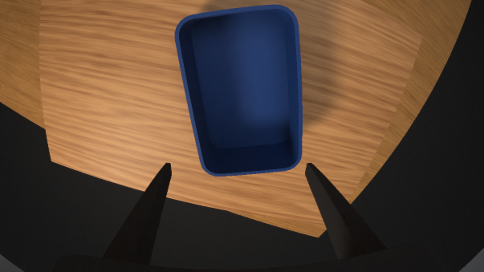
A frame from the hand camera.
1. Find: distance between gripper tips and the bin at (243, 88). (in centimetres)
~15.3 cm
2. You're looking through the wrist camera. How would you move to aim straight at the spot at (379, 50) (centimetres)?
right 18.0 cm, then up 6.4 cm
3. Is the spot at (379, 50) beyond where the jaws end up after a 31 cm advance along their pointing direction? (Y/N)
N
4. What's the straight-line gap from fingertip to the spot at (360, 172) (centimetres)?
~27.0 cm
5. What movement along the gripper's own three axes takes its tips to the spot at (58, 30) (centimetres)?
left 23.1 cm, then up 9.4 cm, then forward 17.0 cm
